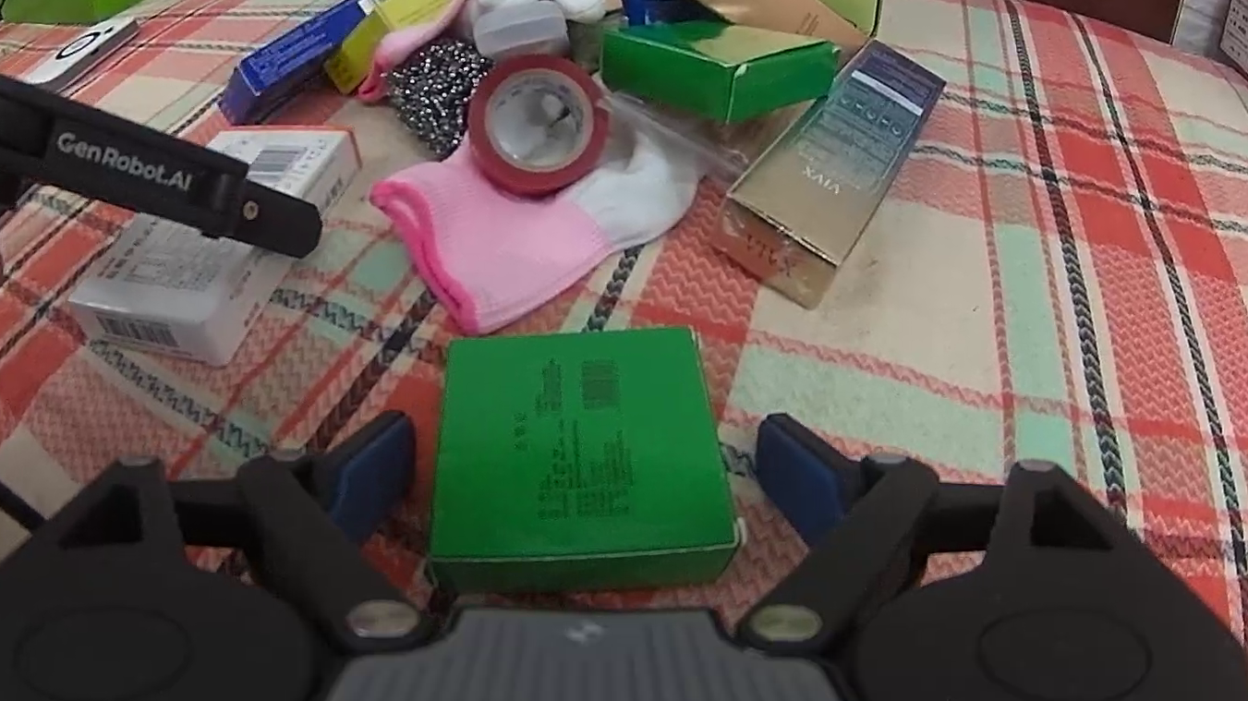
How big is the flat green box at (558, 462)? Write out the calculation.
Physical size ~ 5.6 cm
Edges: (434, 470), (721, 453)
Size in the image = sqrt((721 - 434)**2 + (470 - 453)**2) = 288 px
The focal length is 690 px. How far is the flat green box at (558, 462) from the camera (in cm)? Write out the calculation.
Depth = focal length * physical size / size in the image = 690 * 5.6 / 288 = 13.4 cm
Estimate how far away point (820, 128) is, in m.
0.216
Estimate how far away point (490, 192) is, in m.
0.230
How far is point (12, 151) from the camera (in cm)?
9.9
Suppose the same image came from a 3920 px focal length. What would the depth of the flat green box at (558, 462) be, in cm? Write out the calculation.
Depth = focal length * physical size / size in the image = 3920 * 5.6 / 288 = 76.2 cm
